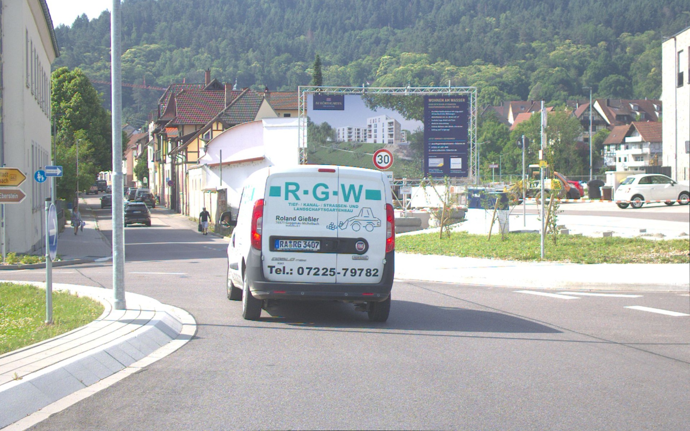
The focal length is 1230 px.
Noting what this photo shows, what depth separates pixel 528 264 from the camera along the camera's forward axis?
80.3 feet

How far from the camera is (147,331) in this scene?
39.1 ft

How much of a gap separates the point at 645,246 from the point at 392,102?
19.5m

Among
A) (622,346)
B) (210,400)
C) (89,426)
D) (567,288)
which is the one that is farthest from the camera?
(567,288)

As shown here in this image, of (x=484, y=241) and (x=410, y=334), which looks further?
(x=484, y=241)

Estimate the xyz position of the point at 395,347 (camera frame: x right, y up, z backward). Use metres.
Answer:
(0.54, -1.37, -12.51)

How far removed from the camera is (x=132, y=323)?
12.6 m

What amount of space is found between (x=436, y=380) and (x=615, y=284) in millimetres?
10578

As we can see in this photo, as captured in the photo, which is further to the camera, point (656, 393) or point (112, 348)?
point (112, 348)

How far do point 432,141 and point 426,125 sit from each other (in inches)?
25.1

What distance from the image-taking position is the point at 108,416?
27.0 feet

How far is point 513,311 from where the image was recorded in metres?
17.1

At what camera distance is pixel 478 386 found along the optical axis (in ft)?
32.6

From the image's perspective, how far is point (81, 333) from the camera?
38.2ft

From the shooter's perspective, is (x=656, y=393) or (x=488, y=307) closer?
(x=656, y=393)

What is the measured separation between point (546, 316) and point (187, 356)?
660cm

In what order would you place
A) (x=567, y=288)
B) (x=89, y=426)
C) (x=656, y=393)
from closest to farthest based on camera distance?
(x=89, y=426), (x=656, y=393), (x=567, y=288)

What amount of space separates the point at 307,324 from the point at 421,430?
6.33 meters

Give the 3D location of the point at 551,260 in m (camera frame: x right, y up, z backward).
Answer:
(4.25, -1.01, -25.02)

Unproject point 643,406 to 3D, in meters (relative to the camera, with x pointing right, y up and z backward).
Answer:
(2.23, -1.44, -9.13)

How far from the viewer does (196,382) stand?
9696 mm

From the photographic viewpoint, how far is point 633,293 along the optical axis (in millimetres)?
19632

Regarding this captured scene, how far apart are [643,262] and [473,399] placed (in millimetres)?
16218
